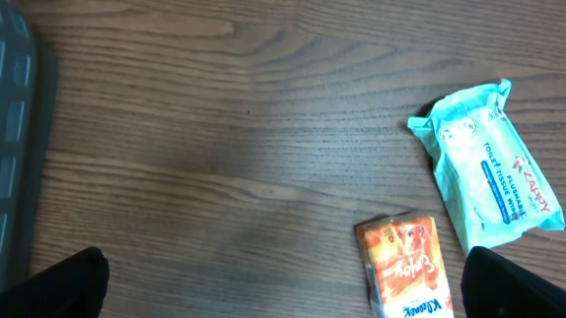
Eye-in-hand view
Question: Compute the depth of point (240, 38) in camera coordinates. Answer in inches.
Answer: 10 inches.

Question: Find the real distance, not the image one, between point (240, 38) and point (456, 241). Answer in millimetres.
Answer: 236 millimetres.

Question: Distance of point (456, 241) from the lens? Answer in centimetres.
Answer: 26 centimetres.

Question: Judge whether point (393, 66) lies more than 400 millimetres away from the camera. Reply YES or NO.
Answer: NO.

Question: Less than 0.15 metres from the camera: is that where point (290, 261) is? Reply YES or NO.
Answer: NO.

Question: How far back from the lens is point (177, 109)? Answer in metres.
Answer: 0.25 metres.

